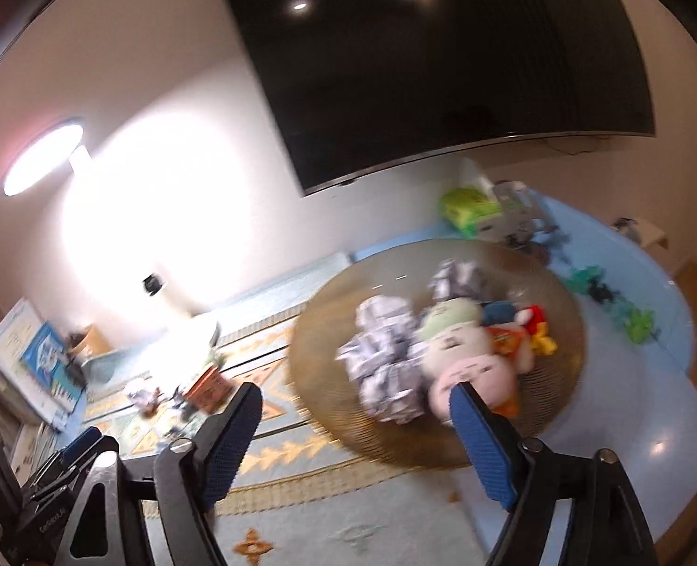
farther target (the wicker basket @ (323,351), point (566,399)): the wicker basket @ (323,351)
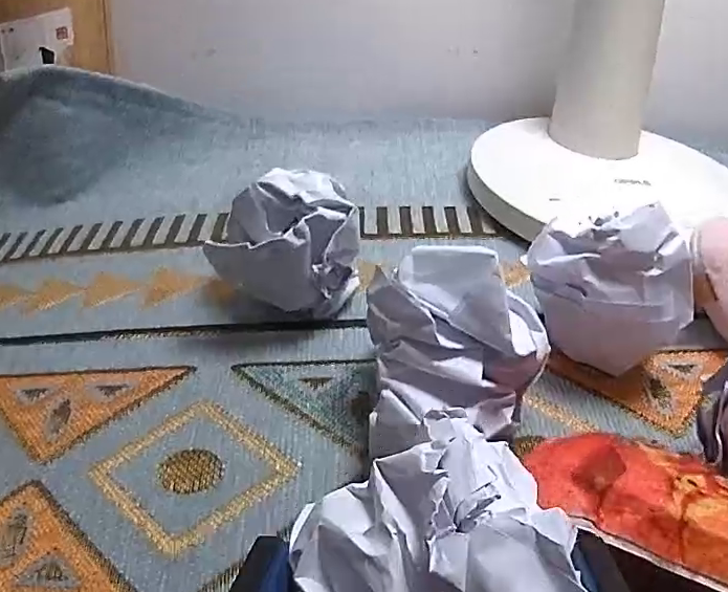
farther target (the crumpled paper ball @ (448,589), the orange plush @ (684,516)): the orange plush
